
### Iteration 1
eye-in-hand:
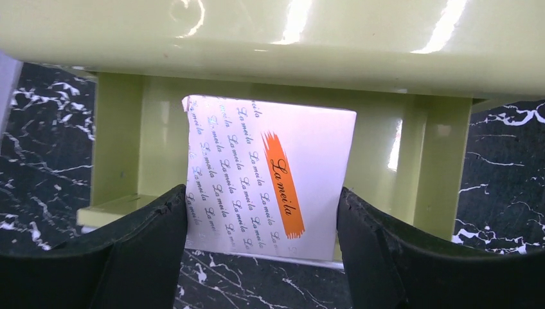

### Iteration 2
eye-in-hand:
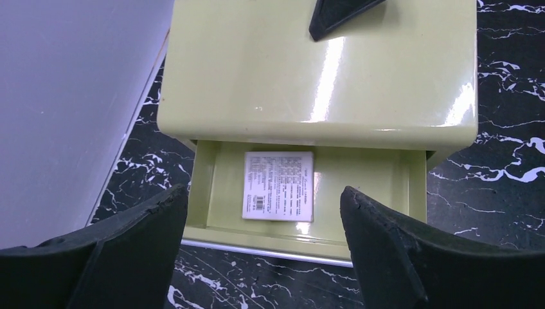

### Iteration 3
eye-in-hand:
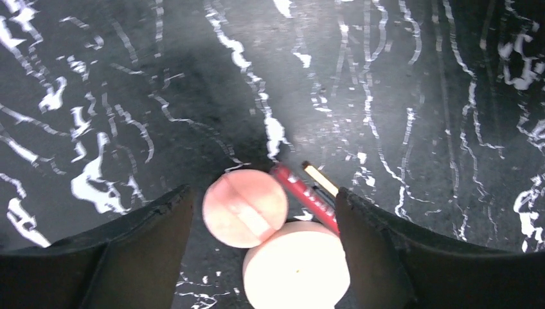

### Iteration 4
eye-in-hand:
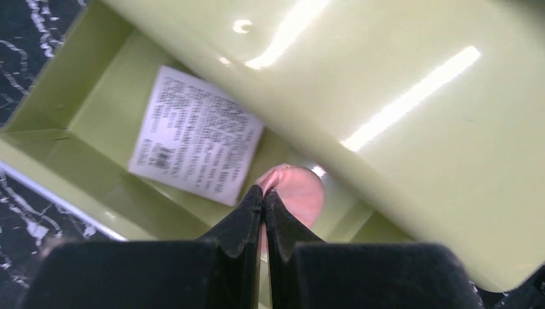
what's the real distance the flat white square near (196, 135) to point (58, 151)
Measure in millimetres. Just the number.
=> 83
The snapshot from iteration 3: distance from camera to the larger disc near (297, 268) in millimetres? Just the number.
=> 213
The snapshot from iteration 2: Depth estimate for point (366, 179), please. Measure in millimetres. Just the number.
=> 307
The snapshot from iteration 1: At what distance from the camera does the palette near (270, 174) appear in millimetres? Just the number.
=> 130
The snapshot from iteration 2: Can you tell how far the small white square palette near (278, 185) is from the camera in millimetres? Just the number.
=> 315
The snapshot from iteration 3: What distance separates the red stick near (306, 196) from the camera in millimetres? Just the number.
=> 196
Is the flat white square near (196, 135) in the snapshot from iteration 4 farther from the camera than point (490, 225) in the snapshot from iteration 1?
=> No
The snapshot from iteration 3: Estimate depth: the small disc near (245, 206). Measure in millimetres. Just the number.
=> 190
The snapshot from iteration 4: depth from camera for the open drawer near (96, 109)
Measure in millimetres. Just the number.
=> 197
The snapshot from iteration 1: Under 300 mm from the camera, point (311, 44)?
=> Yes
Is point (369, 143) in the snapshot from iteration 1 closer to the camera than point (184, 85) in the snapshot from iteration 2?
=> Yes
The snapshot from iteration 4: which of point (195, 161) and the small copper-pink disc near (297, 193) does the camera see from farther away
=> point (195, 161)
